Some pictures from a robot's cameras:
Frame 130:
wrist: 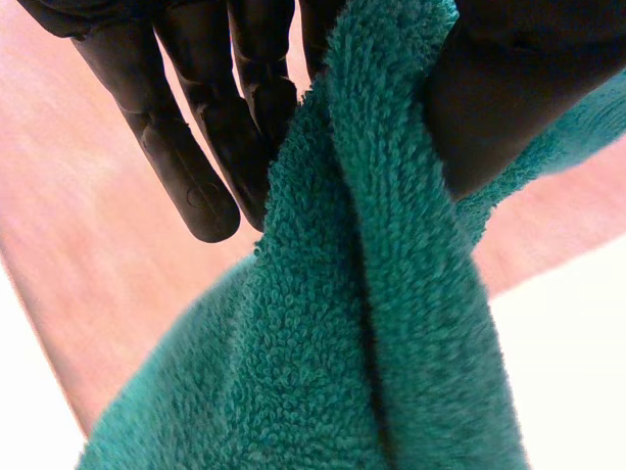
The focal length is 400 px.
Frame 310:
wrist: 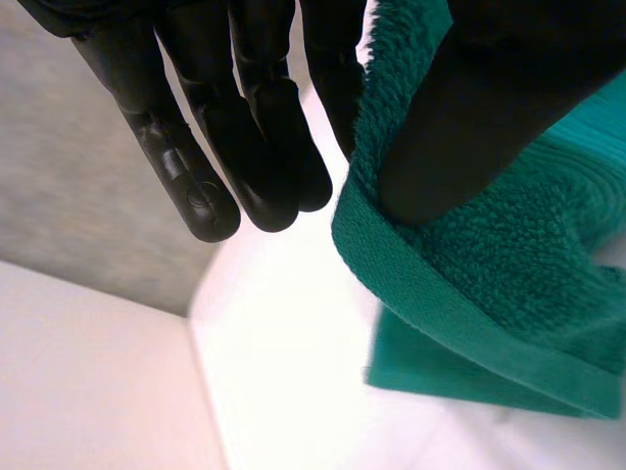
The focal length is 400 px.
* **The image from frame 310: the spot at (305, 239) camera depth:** 49.4 cm
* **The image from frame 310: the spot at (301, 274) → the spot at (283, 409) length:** 14.8 cm
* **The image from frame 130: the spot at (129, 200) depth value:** 64.8 cm
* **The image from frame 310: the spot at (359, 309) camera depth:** 36.5 cm
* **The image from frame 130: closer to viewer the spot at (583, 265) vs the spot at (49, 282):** the spot at (49, 282)
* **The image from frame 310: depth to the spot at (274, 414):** 41.3 cm
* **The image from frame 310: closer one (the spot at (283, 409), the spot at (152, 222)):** the spot at (283, 409)
